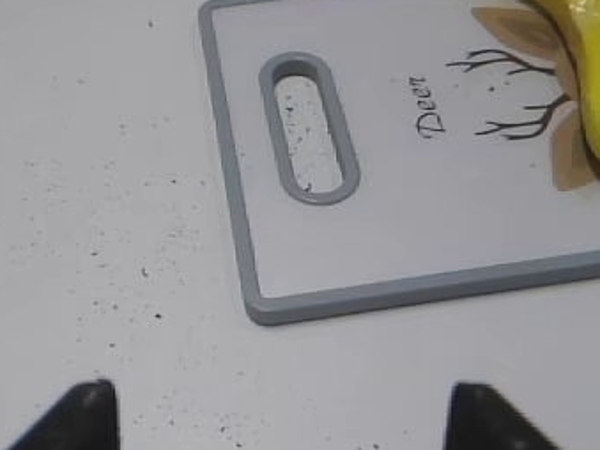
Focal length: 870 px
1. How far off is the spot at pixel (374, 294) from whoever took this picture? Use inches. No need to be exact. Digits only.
16
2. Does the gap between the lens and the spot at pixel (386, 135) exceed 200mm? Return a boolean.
True
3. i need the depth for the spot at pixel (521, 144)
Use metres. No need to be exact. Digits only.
0.46
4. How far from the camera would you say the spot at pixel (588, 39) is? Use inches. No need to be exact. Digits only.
18
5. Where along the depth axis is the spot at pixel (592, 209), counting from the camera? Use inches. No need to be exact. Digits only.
17
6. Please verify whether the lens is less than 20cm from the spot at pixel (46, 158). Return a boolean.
False
